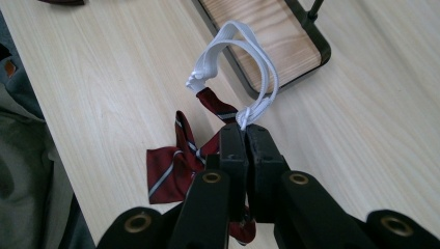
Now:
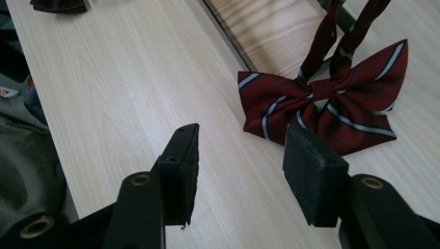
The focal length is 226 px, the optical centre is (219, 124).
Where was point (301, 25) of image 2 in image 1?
[285, 41]
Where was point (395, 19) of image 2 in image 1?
[356, 43]
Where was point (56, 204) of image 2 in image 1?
[43, 193]
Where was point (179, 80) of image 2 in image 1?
[178, 79]
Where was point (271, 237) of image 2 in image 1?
hidden
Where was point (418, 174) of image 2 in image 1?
[366, 164]
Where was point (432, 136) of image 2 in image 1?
[376, 136]
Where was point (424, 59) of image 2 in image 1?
[374, 77]
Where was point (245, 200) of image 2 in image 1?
hidden
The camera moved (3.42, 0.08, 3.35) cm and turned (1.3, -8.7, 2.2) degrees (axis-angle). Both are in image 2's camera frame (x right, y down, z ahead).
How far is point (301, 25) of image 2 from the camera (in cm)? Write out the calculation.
In image 1: (285, 41)
Lens distortion: small
With the camera's turn undone = (285, 41) rotated by (-1.3, 8.7, -2.2) degrees = (320, 39)
Shift in x = 320 - 301 = 19 px
Pixels from centre = 320 - 219 = 101 px
Depth = (focal length · move right - pixels from centre · move ahead) / shift = (226 · 3.42 - 101 · 3.35) / 19 = (772.92 - 338.35) / 19 = 434.57 / 19 = 22.9 cm
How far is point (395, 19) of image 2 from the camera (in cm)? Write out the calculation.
In image 1: (356, 43)
Lens distortion: small
With the camera's turn undone = (356, 43) rotated by (-1.3, 8.7, -2.2) degrees = (403, 34)
Shift in y = 34 - 19 = 15 px
Pixels from centre = 34 - 124 = -90 px
Depth = (focal length · move down - pixels from centre · move ahead) / shift = (226 · 0.08 - (-90) · 3.35) / 15 = (18.08 - (-301.5)) / 15 = 319.58 / 15 = 21.3 cm
